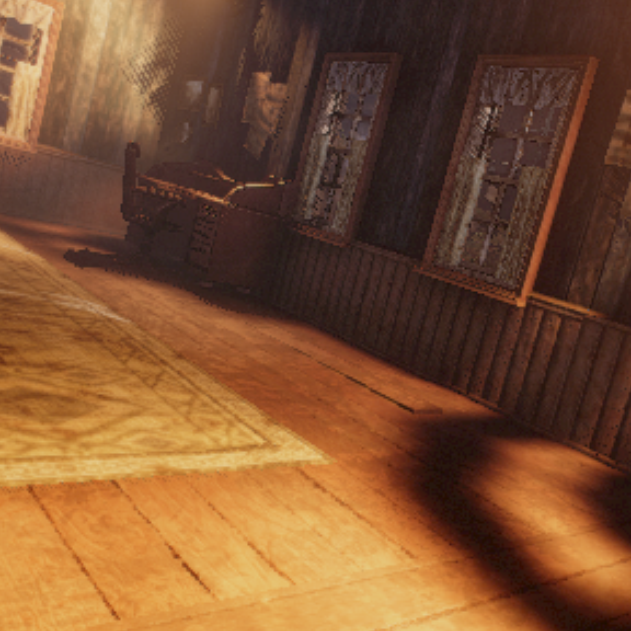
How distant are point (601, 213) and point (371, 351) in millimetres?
2287

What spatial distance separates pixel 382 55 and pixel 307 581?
5079 mm

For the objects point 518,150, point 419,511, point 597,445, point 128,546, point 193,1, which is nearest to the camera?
point 128,546

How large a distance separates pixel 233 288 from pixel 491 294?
3428 mm

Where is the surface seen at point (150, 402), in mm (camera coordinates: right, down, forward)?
(-683, 378, 3218)

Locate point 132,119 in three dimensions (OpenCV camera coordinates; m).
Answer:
(-2.20, -2.47, 9.44)

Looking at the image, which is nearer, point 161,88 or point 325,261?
point 325,261

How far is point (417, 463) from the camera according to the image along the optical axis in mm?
3285

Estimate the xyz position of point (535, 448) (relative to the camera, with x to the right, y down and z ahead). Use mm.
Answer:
(1333, 798, 4031)

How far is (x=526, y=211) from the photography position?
4.69 metres

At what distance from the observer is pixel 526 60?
4795 mm

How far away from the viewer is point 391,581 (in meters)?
2.13

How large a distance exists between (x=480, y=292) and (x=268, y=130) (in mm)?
3626

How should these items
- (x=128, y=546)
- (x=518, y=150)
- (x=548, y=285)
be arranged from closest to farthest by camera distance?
(x=128, y=546)
(x=548, y=285)
(x=518, y=150)

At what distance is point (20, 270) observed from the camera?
5.37 m

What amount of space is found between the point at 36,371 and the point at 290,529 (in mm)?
1505

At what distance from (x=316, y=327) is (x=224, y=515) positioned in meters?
4.07

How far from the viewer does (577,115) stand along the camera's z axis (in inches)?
174

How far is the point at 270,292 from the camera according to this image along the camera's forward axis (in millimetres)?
7142

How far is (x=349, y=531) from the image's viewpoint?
7.95ft

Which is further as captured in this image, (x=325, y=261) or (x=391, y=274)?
(x=325, y=261)

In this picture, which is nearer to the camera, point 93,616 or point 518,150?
point 93,616

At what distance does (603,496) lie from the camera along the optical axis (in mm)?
3402
